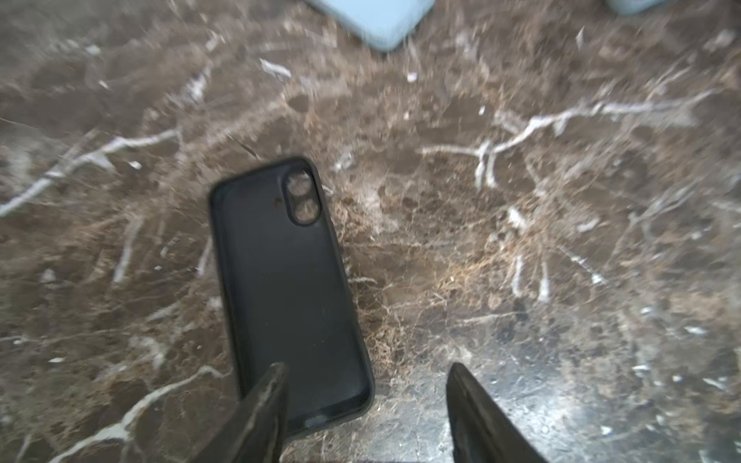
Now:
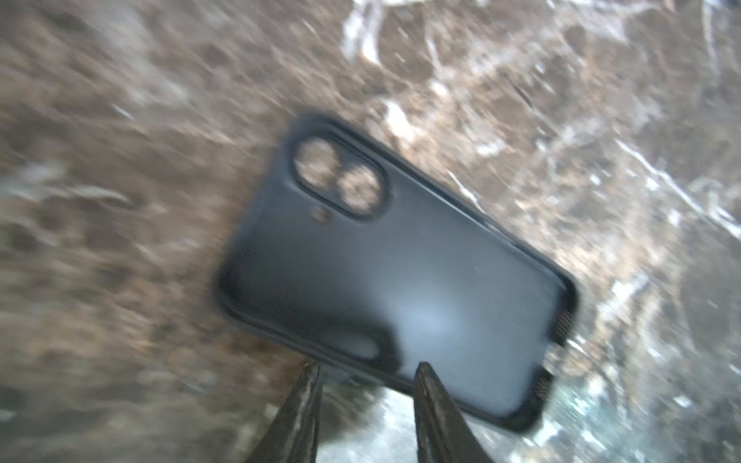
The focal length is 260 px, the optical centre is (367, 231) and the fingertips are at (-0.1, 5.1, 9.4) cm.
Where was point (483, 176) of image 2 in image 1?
[584, 245]
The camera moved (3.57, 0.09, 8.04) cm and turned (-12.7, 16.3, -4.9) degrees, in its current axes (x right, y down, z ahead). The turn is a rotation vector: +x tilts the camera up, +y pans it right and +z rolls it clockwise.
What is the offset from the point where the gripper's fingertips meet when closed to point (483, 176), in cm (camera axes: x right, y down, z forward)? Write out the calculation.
Match in image 1: (584, 245)
Lens distortion: small, but non-square pixels can throw off triangulation
Depth: about 11.9 cm
Right of the camera = (x - centre x) * depth / focal length = (483 - 367) * 11.9 / 260 = 5.3 cm
Down from the camera = (y - centre y) * depth / focal length = (176 - 231) * 11.9 / 260 = -2.5 cm
From the fingertips = (right, down, depth) - fingertips = (5.3, -2.5, 11.9) - (-0.1, 5.1, 9.4) = (5.4, -7.6, 2.5) cm
Would the fingertips close on that exact spot? no
